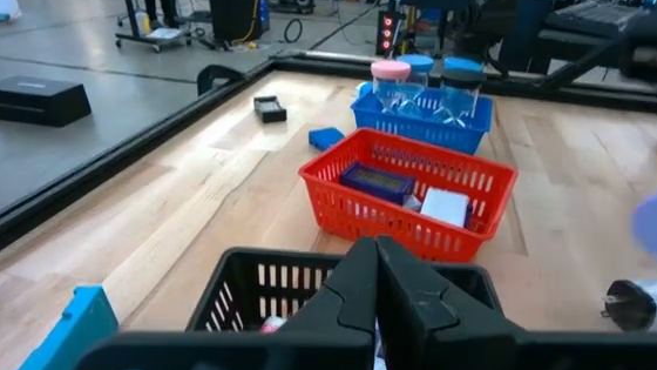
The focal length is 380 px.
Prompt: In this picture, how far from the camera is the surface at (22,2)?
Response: 525.4 cm

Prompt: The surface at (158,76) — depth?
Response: 335.6 cm

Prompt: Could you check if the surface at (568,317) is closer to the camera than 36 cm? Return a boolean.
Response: True

